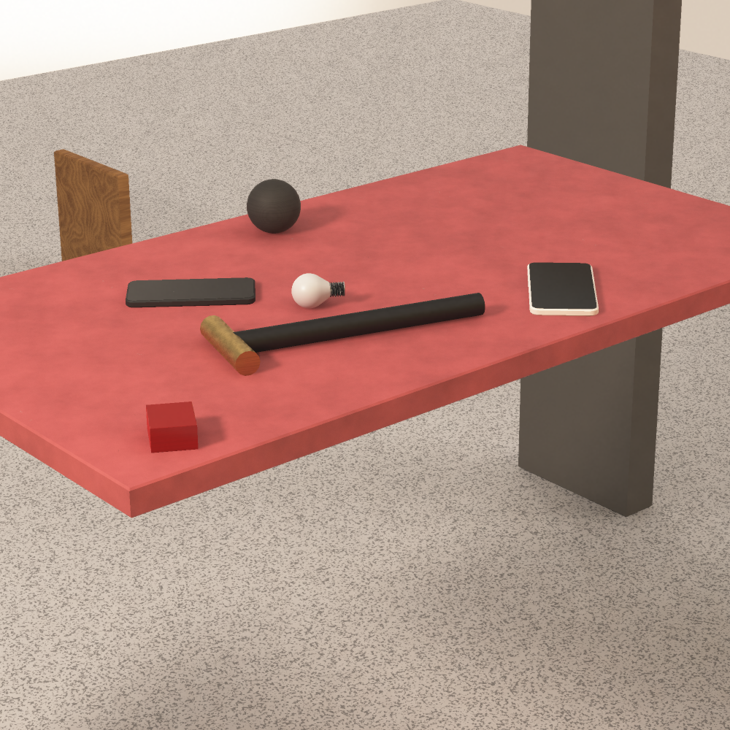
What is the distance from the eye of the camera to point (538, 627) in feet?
10.39

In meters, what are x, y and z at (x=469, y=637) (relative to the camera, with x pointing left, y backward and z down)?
(-0.177, -3.139, 0.461)

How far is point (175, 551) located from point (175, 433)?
1.76 m

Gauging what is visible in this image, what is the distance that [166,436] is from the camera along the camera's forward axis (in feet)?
5.59

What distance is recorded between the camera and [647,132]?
127.93 inches

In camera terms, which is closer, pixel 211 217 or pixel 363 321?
pixel 363 321

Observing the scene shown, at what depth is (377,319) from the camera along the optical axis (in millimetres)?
1964

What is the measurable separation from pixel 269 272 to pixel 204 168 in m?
3.62

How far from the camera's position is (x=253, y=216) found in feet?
7.43

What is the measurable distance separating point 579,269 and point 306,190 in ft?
11.18

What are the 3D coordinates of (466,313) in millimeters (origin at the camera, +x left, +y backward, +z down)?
(-110, -2006, -56)

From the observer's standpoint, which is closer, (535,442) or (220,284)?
(220,284)

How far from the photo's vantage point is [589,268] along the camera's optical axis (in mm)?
2141

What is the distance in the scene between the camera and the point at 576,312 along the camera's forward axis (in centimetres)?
201.9

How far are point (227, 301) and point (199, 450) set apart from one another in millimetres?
376

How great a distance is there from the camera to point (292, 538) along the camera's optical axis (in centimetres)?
347.3

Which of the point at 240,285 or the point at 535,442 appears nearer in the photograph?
the point at 240,285

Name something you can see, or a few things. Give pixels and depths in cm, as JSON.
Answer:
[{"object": "ball", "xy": [274, 206], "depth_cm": 225.1}, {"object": "bulb", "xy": [314, 290], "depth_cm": 202.8}]
